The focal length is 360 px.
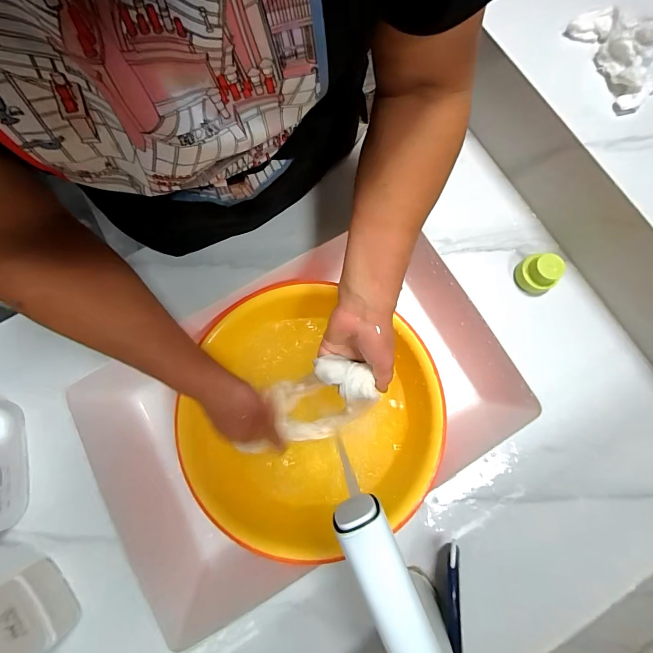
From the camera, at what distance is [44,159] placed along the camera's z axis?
223 millimetres

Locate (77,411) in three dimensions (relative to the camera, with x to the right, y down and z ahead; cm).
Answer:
(-31.1, 10.4, 45.8)

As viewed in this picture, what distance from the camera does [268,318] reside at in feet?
1.737

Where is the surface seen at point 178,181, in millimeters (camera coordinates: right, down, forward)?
(-105, -103, 249)

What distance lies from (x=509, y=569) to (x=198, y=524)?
0.434 metres

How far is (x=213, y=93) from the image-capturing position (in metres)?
0.212

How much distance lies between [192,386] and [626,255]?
1.628ft

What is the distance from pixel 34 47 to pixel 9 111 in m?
0.040

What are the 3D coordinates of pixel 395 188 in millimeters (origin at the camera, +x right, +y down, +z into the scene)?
(63, -128, 327)

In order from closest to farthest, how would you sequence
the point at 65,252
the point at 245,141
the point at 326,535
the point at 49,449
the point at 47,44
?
1. the point at 47,44
2. the point at 245,141
3. the point at 65,252
4. the point at 326,535
5. the point at 49,449

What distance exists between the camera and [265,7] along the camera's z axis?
176mm

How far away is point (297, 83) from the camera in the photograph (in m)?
0.221

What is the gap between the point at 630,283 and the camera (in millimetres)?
425

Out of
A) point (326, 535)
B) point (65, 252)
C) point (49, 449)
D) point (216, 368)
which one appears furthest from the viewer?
point (49, 449)

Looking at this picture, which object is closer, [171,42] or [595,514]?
[171,42]

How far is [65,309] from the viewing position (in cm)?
30.2

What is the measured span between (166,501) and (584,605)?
0.534m

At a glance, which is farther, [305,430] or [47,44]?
[305,430]

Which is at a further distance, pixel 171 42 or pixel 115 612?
pixel 115 612

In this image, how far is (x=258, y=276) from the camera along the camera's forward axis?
1.563 ft

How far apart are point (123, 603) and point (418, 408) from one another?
1.564 feet

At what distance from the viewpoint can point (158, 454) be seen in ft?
1.758

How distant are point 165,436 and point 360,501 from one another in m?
0.430
